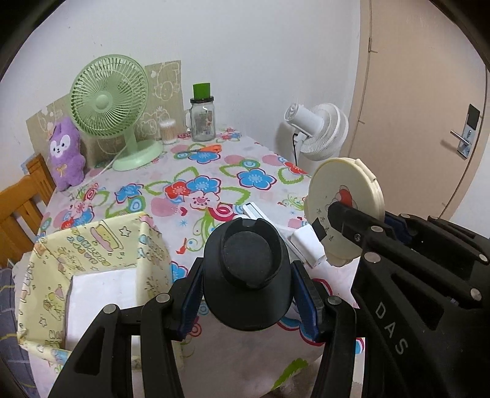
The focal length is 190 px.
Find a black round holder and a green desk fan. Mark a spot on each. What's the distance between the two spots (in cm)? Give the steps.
Black round holder: at (247, 267), depth ≈ 10.2 cm
Green desk fan: at (109, 91), depth ≈ 25.8 cm
Offset across the image ≈ 41.5 cm
Depth offset = 25.8 − 10.2 = 15.6 cm
Straight-line distance = √(offset across the image² + depth offset²) = √(41.5² + 15.6²) = 44.3 cm
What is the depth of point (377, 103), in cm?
77.4
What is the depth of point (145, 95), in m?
0.32
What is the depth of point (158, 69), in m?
0.42
